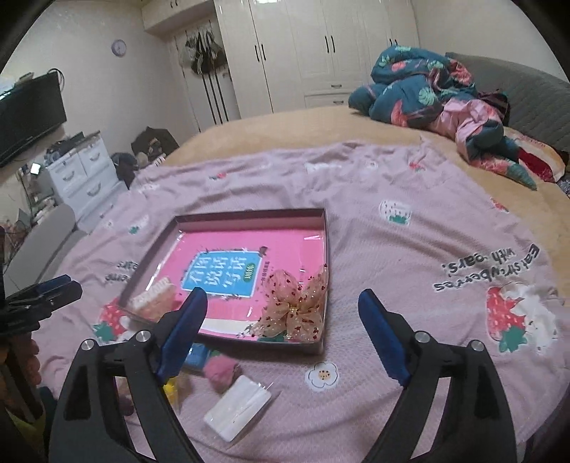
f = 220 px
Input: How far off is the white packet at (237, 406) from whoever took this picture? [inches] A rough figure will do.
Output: Its depth is about 6in.
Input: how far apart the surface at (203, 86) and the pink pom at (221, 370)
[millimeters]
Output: I get 3480mm.
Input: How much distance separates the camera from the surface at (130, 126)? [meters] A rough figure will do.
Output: It's roughly 1.73m from the lens.
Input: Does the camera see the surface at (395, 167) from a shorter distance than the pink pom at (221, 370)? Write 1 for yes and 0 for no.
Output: 0
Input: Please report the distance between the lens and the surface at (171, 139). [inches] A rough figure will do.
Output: It's roughly 78in from the lens.
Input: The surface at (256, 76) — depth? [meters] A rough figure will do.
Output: 2.04m, roughly.
